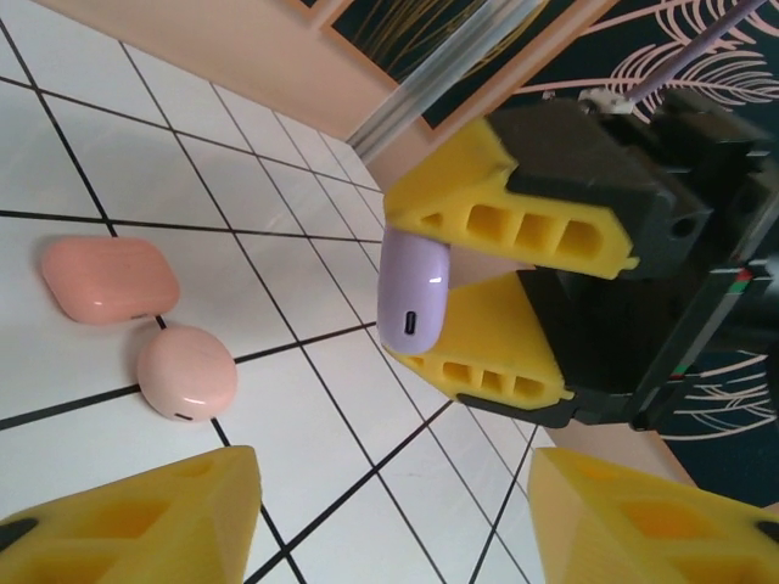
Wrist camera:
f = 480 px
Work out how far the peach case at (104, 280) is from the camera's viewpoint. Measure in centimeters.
21.8

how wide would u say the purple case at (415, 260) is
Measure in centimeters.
2.0

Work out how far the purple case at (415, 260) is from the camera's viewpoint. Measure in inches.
5.3

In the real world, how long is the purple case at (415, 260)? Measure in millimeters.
35

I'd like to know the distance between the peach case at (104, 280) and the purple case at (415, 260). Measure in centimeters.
16.1

